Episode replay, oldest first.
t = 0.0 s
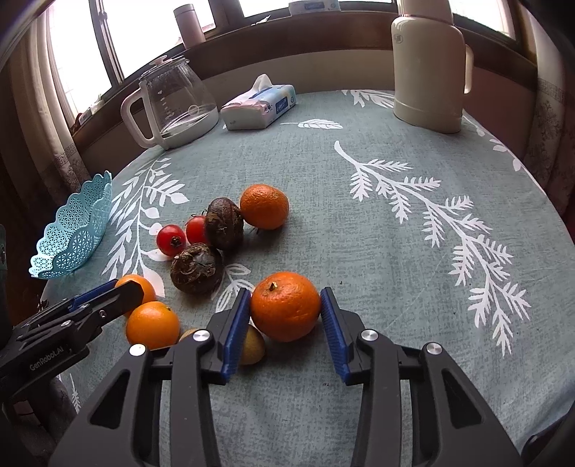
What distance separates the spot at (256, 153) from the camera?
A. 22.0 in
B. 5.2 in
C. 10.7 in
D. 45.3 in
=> C.
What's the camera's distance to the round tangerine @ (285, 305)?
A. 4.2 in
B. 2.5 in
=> A.
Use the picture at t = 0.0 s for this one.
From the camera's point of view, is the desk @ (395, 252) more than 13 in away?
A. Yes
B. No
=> B.
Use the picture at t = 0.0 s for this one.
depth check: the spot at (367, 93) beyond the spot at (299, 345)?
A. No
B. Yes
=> B.
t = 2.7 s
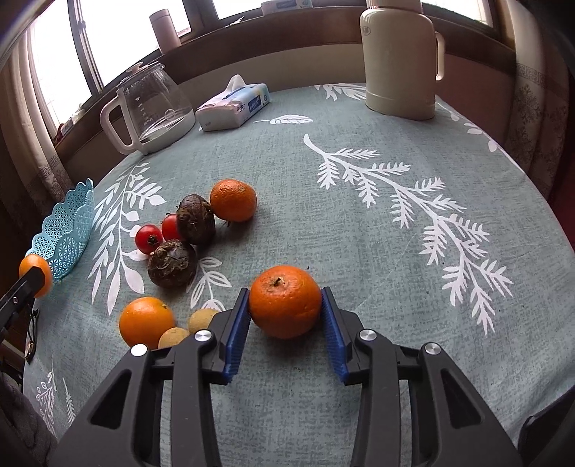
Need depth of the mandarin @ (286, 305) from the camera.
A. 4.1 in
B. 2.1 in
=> A.
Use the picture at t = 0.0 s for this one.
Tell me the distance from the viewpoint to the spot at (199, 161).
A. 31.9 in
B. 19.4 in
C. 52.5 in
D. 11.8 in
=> D.
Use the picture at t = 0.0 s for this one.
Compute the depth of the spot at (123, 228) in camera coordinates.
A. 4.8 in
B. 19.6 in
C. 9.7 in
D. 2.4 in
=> C.
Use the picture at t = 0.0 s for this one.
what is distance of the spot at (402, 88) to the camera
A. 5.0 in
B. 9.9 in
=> B.
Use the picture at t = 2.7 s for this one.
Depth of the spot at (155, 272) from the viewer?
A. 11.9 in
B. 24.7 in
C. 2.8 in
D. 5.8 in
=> D.
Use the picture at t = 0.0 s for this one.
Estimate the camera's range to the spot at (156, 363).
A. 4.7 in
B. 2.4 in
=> B.
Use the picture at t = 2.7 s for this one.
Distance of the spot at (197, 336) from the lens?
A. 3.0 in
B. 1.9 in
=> A.
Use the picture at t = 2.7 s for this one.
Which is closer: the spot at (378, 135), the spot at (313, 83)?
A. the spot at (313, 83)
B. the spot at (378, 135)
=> B.
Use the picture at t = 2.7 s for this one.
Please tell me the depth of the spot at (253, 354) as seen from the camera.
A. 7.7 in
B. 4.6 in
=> B.
